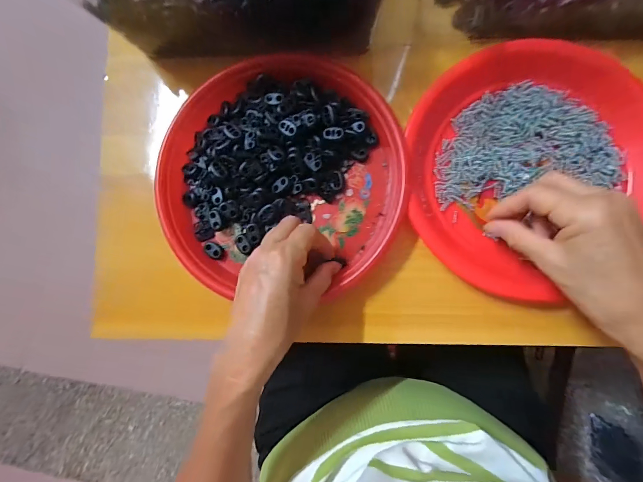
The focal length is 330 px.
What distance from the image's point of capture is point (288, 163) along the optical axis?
311mm

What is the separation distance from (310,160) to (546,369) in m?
0.785

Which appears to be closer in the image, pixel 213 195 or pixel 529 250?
pixel 529 250

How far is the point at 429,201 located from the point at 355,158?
0.275ft

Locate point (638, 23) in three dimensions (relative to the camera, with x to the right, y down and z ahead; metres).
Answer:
(0.295, -0.202, 0.303)

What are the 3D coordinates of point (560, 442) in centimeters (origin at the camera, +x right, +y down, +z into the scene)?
(52.3, 44.1, 71.4)

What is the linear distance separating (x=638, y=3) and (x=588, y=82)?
0.076m

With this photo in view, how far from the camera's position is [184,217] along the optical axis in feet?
1.093

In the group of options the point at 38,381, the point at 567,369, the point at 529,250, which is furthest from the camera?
the point at 38,381

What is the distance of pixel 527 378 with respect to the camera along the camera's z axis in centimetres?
77.2

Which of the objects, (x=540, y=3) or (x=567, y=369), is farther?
(x=567, y=369)

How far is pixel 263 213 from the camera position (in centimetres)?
32.1

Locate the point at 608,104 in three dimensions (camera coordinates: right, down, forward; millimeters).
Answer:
(267, -127, 303)

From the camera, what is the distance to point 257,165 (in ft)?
1.017

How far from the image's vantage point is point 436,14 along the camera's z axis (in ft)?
1.086

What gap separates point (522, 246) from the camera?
254 millimetres

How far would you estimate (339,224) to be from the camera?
32.3cm

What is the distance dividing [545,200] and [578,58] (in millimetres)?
171

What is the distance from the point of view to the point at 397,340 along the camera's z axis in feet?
1.056

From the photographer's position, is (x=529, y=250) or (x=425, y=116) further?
(x=425, y=116)

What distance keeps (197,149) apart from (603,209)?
34.2 cm

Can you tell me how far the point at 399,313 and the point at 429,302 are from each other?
1.23 inches

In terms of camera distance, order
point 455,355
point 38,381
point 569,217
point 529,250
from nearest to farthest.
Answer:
point 569,217, point 529,250, point 455,355, point 38,381
